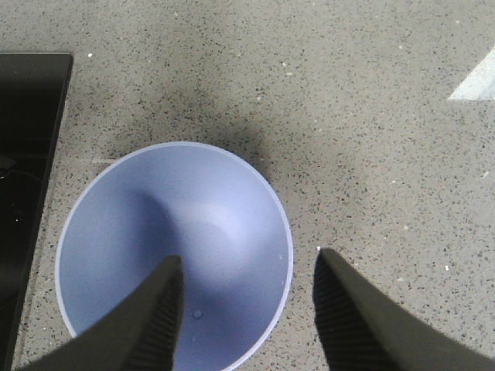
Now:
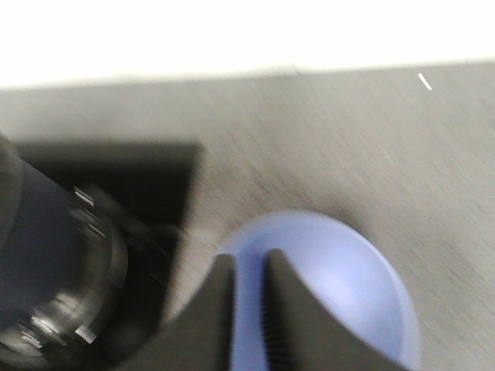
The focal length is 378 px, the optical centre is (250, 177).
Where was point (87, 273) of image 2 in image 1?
out of view
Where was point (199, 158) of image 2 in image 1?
[68, 74]
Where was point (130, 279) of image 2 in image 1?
out of view
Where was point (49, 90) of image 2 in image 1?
out of view
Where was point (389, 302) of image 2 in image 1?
[275, 230]
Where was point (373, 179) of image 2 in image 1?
[271, 98]
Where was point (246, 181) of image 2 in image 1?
[128, 102]
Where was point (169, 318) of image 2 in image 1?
[37, 264]
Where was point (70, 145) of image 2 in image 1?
out of view
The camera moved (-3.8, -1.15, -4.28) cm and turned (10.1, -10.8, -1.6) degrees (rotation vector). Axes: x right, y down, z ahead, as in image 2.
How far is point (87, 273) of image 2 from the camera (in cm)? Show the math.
Same point in image 1: out of view, so can't triangulate
Depth ≈ 38.3 cm
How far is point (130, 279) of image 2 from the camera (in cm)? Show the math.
Same point in image 1: out of view, so can't triangulate
Depth ≈ 39.0 cm
